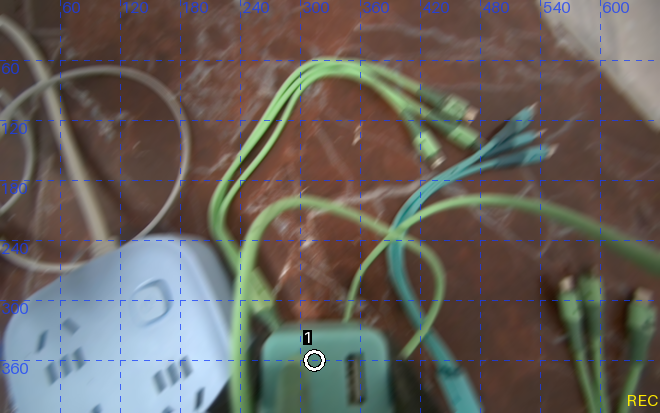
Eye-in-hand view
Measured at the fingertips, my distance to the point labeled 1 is 2 cm.
